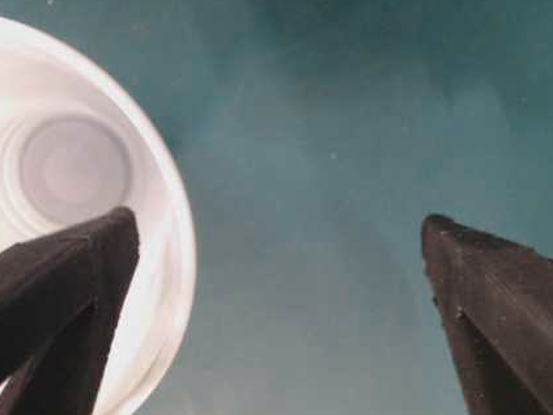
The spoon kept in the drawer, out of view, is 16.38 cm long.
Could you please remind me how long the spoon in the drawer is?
16.38 cm

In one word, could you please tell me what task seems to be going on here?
Grasping

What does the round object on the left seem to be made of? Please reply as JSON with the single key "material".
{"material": "plastic"}

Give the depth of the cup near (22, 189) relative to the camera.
21.5 centimetres

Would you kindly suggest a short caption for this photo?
White cup between dark gripper fingers

